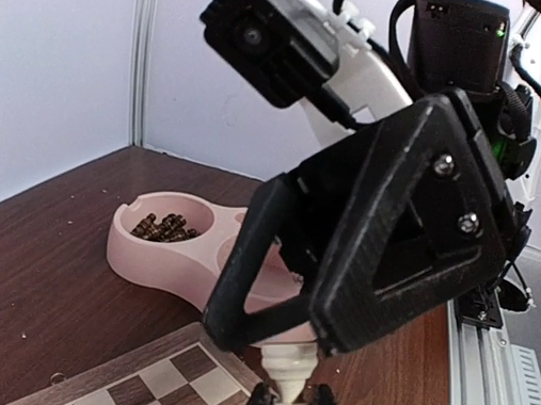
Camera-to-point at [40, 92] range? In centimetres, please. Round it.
55 cm
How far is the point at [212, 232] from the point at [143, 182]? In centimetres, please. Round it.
28 cm
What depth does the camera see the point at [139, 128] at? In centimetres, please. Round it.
84 cm
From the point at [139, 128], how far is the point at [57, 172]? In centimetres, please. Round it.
25 cm
